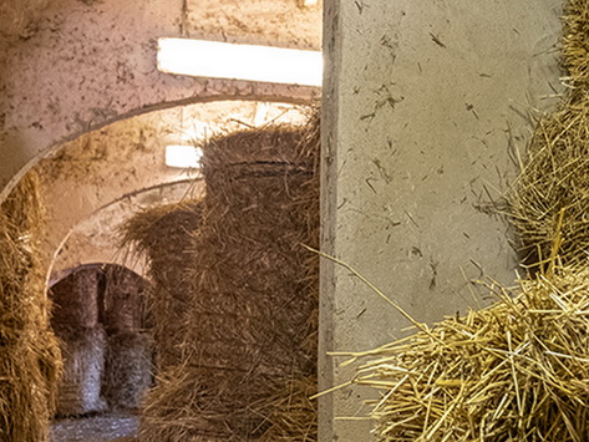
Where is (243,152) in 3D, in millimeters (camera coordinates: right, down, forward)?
(-201, -261, 3277)

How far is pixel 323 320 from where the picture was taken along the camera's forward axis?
2.03m

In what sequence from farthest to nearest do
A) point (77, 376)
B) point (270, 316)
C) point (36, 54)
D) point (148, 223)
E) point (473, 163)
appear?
point (77, 376), point (36, 54), point (148, 223), point (270, 316), point (473, 163)

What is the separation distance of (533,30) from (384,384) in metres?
1.25

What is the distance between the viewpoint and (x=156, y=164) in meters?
8.69

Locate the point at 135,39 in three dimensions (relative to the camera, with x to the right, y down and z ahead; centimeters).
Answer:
(-102, -115, 541)

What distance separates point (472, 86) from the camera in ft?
6.73

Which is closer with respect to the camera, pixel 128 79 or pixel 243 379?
pixel 243 379

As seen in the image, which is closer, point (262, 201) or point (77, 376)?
point (262, 201)

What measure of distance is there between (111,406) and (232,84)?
8.04 meters

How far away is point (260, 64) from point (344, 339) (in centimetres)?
387

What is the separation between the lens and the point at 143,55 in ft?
17.7

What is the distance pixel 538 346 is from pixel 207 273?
2.43 meters

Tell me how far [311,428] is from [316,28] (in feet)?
11.3

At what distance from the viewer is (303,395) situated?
3.00 meters

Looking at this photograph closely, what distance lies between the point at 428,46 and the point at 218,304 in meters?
1.60

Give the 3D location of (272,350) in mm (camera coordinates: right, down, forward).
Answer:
(-87, 494, 3177)

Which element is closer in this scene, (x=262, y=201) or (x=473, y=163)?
(x=473, y=163)

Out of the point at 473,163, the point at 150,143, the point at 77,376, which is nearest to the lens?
the point at 473,163

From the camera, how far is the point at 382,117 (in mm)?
2008

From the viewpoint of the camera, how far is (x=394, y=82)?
79.7 inches

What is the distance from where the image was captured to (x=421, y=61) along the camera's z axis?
80.4 inches

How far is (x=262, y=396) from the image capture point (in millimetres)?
3198
